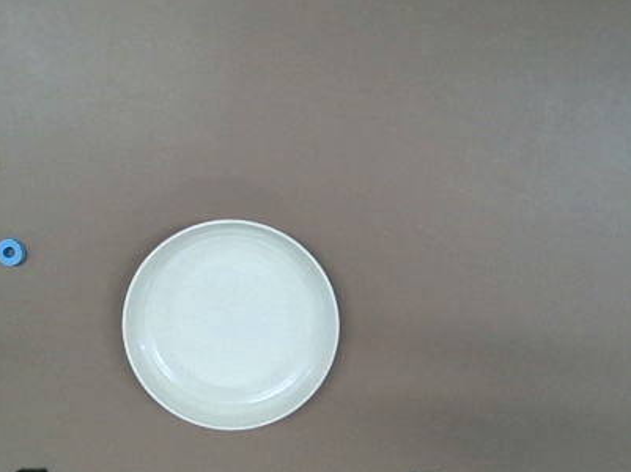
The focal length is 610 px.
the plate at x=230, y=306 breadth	0.20 m
